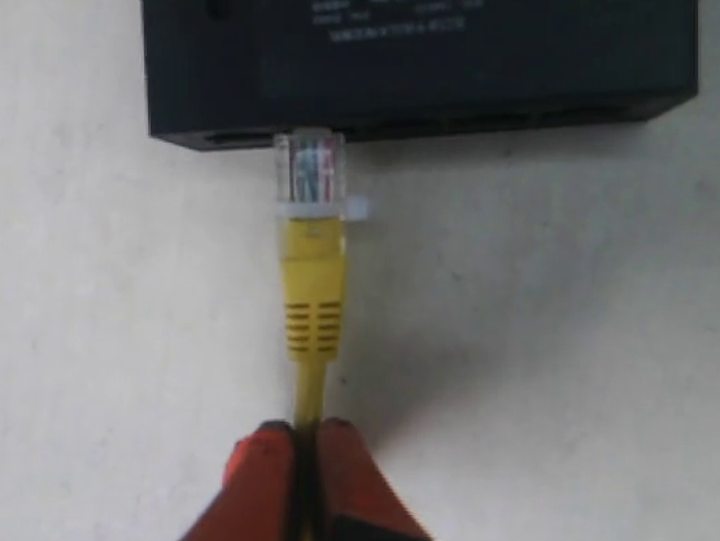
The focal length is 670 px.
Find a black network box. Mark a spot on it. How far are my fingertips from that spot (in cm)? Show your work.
Where the fingertips would meet: at (311, 469), depth ≈ 12.0 cm
Black network box: at (244, 65), depth ≈ 10.4 cm
Ahead = object depth − fingertip depth = 10.4 − 12.0 = -1.6 cm
Right of the fingertips ≈ -1.0 cm
Down from the fingertips ≈ -6.6 cm
Straight-line distance = √(ahead² + right² + down²) = √((-1.6)² + (-1.0)² + (-6.6)²) = 6.9 cm
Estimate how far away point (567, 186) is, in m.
0.120
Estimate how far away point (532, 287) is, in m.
0.122
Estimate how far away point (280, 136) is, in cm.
10.9
